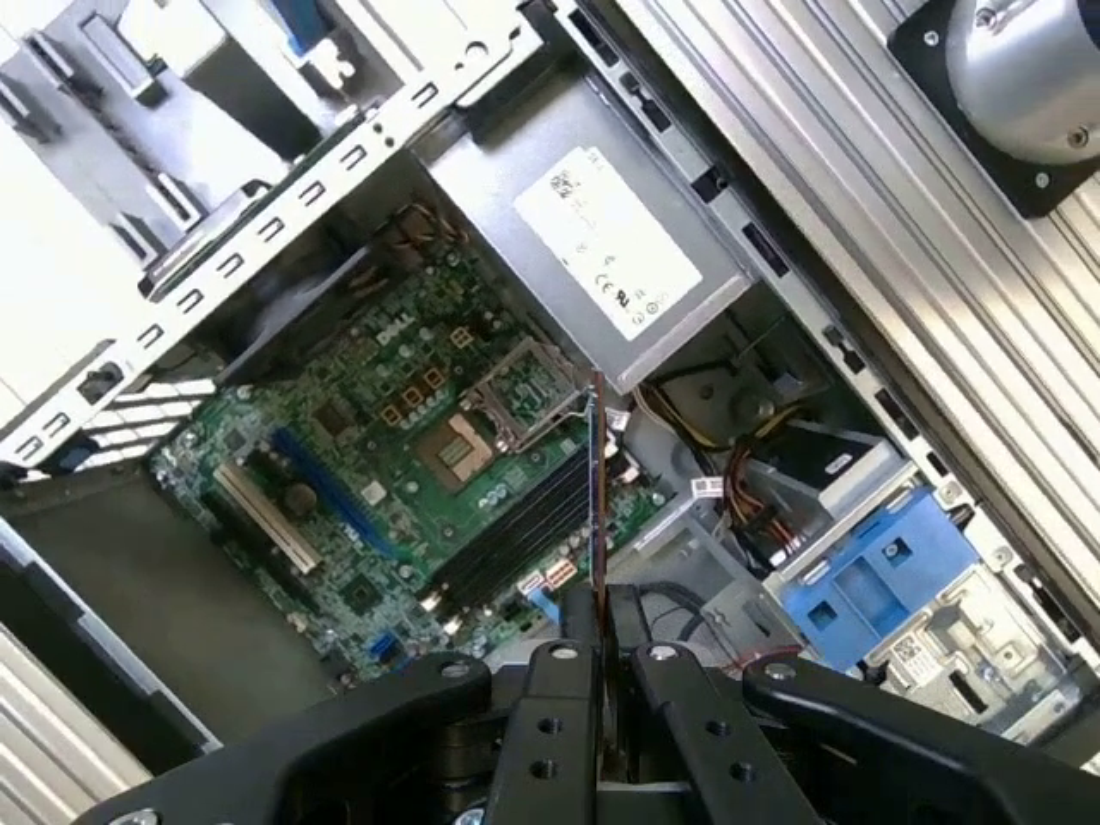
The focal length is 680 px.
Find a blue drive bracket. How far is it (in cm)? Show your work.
Pixel: (899, 559)
Edges: (808, 636), (947, 519)
Apparent span = √((947 - 808)² + (636 - 519)²) = 182 px
True span ≈ 8.0 cm
Depth = focal length · true span / apparent span = 680 · 8.0 / 182 = 29.9 cm
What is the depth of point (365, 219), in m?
0.324
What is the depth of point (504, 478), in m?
0.444
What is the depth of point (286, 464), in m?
0.437
